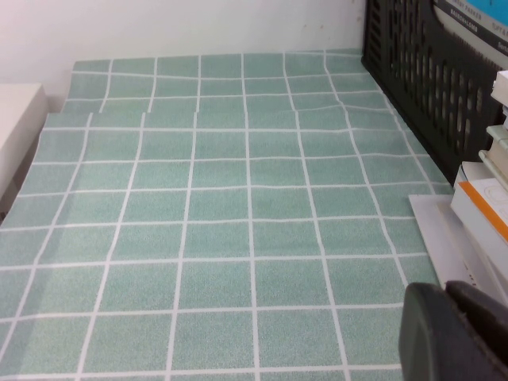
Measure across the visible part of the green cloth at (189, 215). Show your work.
True size ≈ 30.4 cm
Endpoints: (8, 215), (412, 215)
Size in pixels = 412 - 8 = 404 px
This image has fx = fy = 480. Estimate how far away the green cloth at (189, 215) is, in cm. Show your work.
Distance = focal length * true size / size in pixels = 480 * 30.4 / 404 = 36.1 cm
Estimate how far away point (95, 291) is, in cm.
31.2
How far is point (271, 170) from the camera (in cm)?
40.7
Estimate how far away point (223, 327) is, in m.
0.29
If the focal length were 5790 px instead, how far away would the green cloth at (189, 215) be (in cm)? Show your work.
Distance = focal length * true size / size in pixels = 5790 * 30.4 / 404 = 435.7 cm
